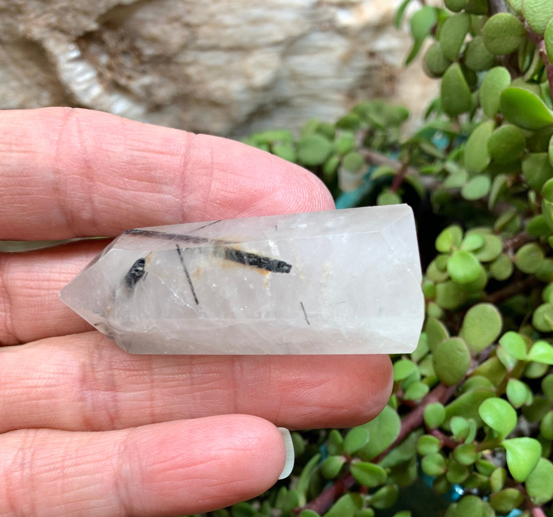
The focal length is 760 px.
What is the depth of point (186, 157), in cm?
14.4
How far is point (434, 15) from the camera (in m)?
0.15
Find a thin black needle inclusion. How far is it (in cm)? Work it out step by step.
Location: (220, 249)
Edge pixels: (124, 233), (291, 268)
Apparent size = √((291 - 124)² + (268 - 233)²) = 171 px
Physical size ≈ 2.9 cm
Distance from the camera = focal length × physical size / apparent size = 760 × 2.9 / 171 = 12.9 cm
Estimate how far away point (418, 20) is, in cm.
15.1
